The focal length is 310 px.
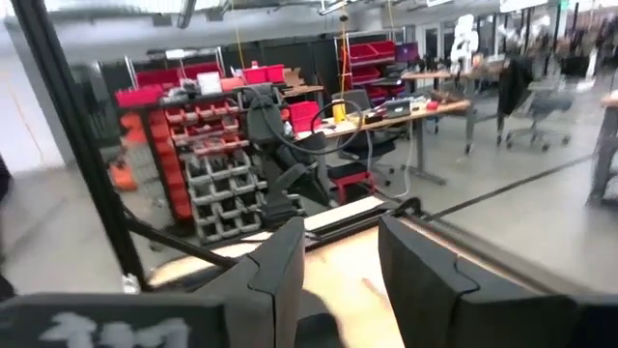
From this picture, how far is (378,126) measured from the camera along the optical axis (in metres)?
2.697

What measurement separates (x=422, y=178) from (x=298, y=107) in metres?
1.567

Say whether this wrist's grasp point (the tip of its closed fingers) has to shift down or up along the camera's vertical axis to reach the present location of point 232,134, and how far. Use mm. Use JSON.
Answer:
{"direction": "up", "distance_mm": 332}

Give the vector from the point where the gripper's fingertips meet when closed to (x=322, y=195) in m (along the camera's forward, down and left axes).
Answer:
(0.484, 0.017, -0.012)

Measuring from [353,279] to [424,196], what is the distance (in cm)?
242.0

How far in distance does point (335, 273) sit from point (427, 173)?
279.6cm

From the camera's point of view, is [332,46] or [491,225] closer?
[491,225]

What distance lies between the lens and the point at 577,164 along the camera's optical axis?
3069 millimetres

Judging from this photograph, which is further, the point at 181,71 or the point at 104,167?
the point at 181,71

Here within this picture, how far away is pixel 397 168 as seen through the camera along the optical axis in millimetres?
3665

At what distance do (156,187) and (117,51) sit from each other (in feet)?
9.551

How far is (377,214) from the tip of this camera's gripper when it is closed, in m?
0.898

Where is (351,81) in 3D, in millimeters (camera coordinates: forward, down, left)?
(5195, -1573, -692)

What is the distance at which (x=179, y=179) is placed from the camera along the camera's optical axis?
2.501 metres

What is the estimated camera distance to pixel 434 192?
2.980m

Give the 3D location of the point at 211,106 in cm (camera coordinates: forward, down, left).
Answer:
(224.7, -50.1, 70.4)

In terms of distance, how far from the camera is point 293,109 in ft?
8.645

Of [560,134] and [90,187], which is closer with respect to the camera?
[90,187]

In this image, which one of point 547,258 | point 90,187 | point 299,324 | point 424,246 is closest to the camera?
point 424,246

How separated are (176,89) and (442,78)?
303.0 centimetres

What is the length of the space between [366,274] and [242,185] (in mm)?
1781

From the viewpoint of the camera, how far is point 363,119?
274.4 centimetres

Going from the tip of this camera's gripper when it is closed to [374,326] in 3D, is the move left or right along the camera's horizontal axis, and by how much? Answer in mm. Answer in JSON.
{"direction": "right", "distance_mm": 112}

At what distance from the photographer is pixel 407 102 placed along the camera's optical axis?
2.782m

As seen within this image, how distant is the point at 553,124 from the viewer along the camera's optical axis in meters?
4.224

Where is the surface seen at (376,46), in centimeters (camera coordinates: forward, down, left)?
(520.1, -215.7, -109.6)

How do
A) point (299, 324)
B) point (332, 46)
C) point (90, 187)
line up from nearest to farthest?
point (299, 324), point (90, 187), point (332, 46)
